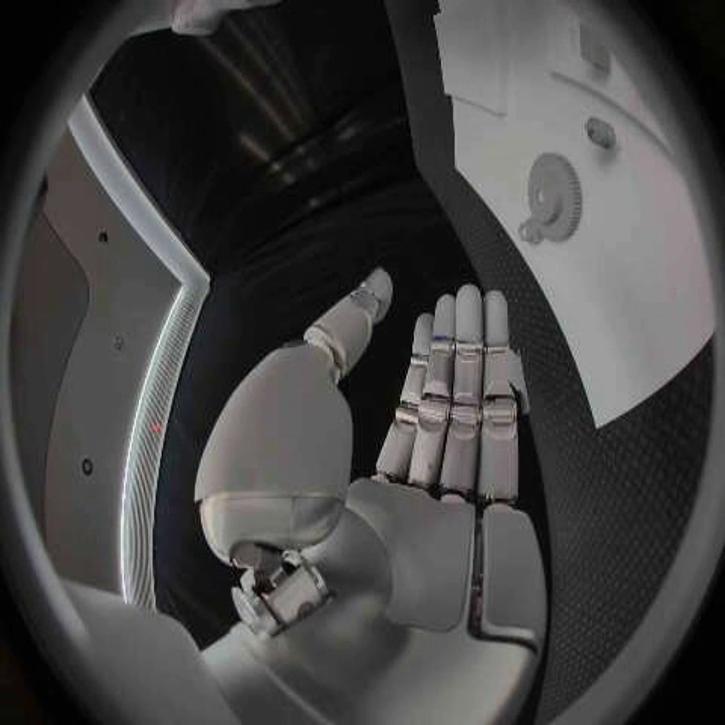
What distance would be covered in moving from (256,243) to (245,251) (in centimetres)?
10.2

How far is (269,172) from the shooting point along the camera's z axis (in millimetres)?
859

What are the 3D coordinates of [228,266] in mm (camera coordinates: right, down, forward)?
(-1014, -564, 1247)

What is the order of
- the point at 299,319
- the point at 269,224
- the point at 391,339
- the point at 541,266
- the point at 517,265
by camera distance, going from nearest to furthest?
the point at 541,266
the point at 517,265
the point at 391,339
the point at 299,319
the point at 269,224

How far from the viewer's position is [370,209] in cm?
96.1

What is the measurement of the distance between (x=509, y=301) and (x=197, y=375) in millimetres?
1487

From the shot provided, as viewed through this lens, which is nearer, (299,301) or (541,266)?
(541,266)

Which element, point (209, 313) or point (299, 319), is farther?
point (209, 313)

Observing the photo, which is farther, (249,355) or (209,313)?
(209,313)

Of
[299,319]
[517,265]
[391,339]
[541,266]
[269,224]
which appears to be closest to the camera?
[541,266]

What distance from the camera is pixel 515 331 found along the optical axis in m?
0.243

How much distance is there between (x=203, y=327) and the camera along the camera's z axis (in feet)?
3.789

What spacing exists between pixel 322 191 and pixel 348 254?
430 millimetres

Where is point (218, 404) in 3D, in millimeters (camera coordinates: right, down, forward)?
(-739, 171, 855)

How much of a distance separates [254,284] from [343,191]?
2.225 ft

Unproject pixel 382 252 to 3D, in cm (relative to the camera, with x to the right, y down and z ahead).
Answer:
(7.5, -37.4, 82.6)

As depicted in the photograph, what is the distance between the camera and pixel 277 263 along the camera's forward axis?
1.057 meters

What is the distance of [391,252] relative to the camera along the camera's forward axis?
81.1cm

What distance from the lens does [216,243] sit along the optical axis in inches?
42.95

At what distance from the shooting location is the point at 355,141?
31.65 inches

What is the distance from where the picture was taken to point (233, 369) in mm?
900

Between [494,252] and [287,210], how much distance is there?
47.16 inches

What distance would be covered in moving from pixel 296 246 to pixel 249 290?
13.73 inches
